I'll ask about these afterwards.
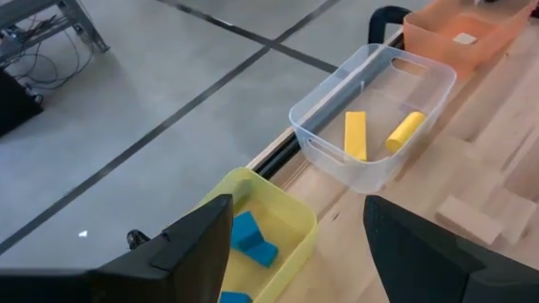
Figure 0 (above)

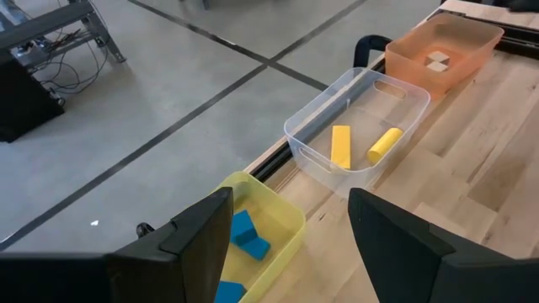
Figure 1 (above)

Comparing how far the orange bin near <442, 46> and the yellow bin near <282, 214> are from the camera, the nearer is the yellow bin.
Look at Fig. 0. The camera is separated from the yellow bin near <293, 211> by 0.36 metres.
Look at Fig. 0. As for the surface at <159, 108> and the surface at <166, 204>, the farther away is the surface at <159, 108>.
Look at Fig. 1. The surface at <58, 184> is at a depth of 1.65 metres.
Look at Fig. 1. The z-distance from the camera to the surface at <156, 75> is 2.31 metres.
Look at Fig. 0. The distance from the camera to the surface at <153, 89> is 2.11 metres.
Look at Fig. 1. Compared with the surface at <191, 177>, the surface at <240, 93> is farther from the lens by 0.44 metres.
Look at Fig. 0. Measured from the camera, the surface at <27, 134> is 2.04 metres away.
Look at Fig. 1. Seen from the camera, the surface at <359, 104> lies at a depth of 0.52 metres.
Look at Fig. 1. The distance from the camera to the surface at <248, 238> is 0.35 metres.
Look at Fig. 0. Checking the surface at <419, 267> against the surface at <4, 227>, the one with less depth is the surface at <419, 267>.
